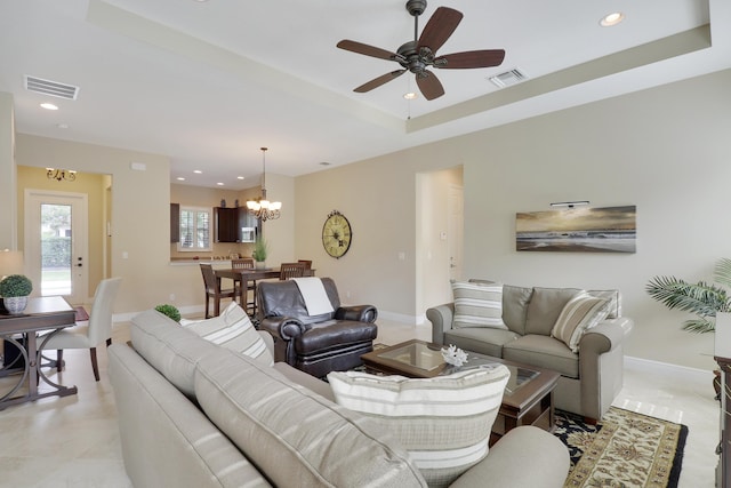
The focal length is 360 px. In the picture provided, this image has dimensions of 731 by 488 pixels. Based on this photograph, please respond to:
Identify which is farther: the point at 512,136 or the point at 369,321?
the point at 512,136

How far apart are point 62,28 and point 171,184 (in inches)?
267

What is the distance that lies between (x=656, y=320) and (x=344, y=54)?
3.98 meters

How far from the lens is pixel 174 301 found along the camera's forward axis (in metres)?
6.38

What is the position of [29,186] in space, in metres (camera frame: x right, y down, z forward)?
(-6.14, -1.04, 6.57)

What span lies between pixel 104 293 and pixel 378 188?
422 centimetres

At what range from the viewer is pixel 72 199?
709 cm

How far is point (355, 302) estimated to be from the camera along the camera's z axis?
6684 mm

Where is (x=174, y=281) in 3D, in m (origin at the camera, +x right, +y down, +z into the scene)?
(-3.39, 0.67, 6.38)

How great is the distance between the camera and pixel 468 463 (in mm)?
967

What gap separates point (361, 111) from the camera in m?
4.42

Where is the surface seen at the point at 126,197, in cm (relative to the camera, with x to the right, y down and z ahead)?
(-385, -75, 579)

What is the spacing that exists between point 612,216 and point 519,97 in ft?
5.28

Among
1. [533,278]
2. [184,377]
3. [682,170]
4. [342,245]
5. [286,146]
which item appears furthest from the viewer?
[342,245]

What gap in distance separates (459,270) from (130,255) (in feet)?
18.7

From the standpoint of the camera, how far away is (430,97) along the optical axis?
3082 millimetres

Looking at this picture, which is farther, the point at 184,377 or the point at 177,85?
the point at 177,85

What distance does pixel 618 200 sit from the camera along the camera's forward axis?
379 centimetres

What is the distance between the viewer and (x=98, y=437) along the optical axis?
2.37 m

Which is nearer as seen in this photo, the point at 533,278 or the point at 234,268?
the point at 533,278

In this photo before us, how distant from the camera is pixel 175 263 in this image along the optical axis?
21.1 feet

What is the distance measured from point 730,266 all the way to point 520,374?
235cm

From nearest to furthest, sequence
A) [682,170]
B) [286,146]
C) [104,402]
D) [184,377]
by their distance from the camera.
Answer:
[184,377], [104,402], [682,170], [286,146]
